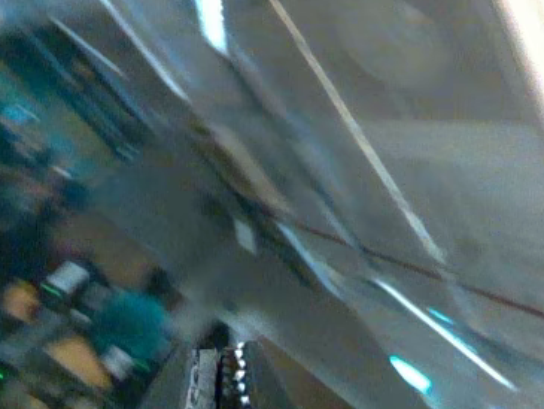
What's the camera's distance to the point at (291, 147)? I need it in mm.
About 3250 millimetres
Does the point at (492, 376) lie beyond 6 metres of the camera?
No
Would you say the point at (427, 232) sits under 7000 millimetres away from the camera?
Yes
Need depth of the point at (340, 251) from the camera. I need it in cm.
About 390.8 centimetres
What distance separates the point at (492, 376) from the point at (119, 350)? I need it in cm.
About 260.9 centimetres
